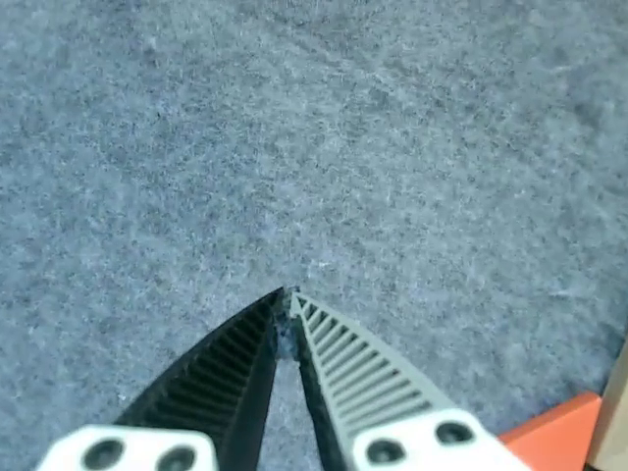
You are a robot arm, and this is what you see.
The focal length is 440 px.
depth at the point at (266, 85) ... 7 in
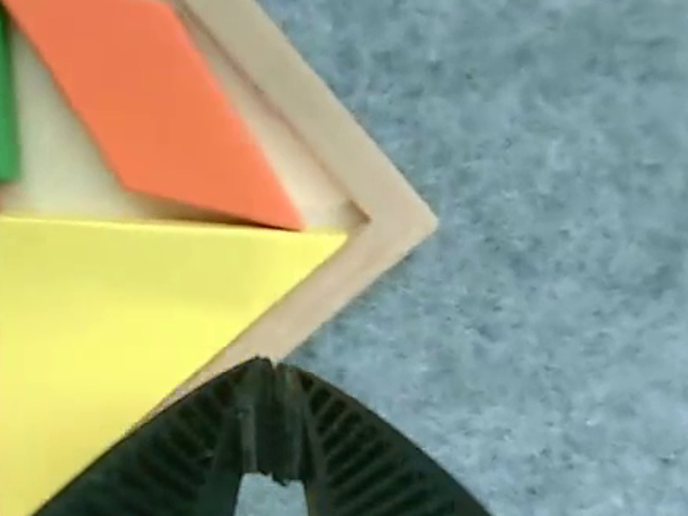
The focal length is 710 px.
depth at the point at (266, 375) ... 5 in
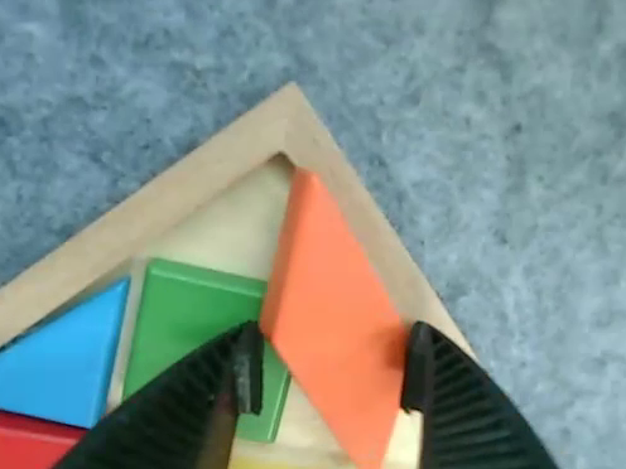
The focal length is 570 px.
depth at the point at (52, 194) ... 5 in
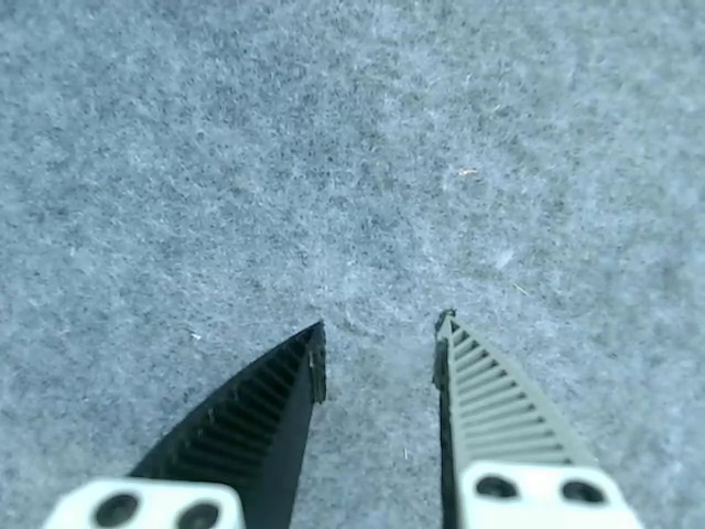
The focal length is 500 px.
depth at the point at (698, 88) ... 5 in
